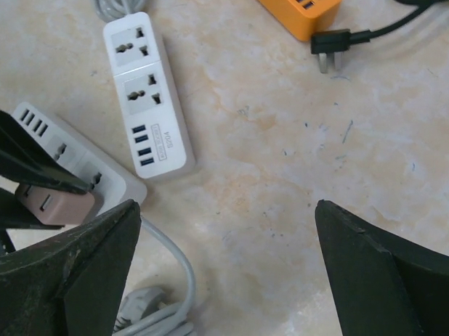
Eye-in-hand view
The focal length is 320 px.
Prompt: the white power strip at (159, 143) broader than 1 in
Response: Yes

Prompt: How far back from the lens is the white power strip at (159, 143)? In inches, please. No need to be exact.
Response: 11 in

